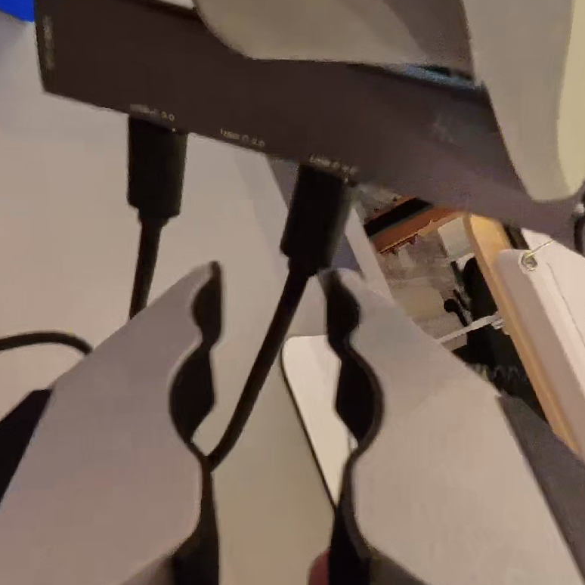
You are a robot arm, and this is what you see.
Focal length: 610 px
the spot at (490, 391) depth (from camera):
3.7 in
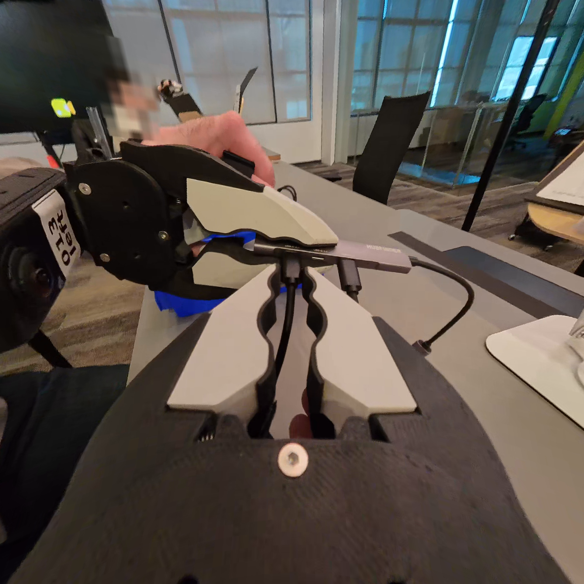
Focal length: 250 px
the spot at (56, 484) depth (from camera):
10.9 in
